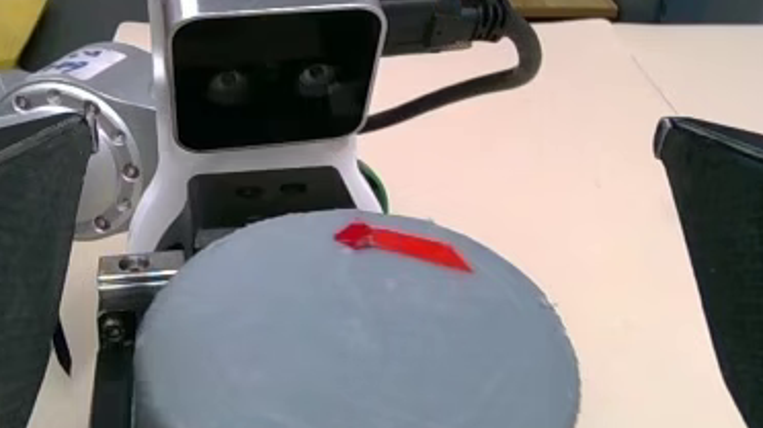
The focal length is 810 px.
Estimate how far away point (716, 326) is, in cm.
8.9
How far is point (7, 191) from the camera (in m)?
0.076
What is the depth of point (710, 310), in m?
0.090
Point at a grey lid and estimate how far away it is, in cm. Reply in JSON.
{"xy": [357, 414], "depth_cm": 6.8}
